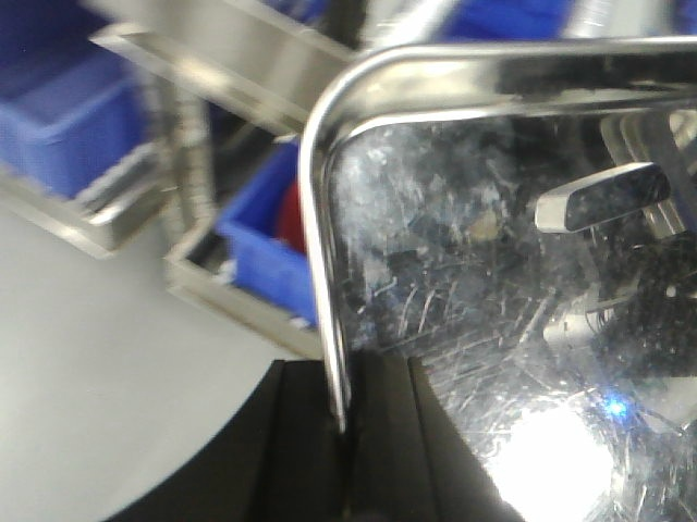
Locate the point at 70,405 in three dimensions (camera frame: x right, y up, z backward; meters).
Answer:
(-0.522, -0.332, -1.081)

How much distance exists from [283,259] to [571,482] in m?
0.704

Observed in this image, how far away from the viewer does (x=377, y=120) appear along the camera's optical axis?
14.4 cm

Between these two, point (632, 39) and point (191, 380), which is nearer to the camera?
point (632, 39)

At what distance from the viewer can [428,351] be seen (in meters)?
0.141

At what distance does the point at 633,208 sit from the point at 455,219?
0.189 ft

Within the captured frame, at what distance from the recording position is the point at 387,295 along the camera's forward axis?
13.5 centimetres

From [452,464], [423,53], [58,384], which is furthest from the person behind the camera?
[58,384]

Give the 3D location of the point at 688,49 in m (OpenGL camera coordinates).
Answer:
(0.099, 0.052, -0.151)

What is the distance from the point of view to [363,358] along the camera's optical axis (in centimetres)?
11.6

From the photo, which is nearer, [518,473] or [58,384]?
[518,473]

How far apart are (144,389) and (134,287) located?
232 mm

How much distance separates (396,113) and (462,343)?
6.3cm

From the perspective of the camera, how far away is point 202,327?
1.240 meters

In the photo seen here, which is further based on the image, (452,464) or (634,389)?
(634,389)

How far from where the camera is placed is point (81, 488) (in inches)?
38.43

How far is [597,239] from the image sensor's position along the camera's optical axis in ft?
0.501

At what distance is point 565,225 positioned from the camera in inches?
5.75

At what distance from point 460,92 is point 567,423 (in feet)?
0.300

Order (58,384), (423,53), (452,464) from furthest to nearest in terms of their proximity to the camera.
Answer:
1. (58,384)
2. (423,53)
3. (452,464)

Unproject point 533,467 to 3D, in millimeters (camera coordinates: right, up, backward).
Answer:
(55, -64, -151)

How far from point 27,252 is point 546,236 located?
128.1 cm

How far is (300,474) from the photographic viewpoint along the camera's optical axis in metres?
0.081
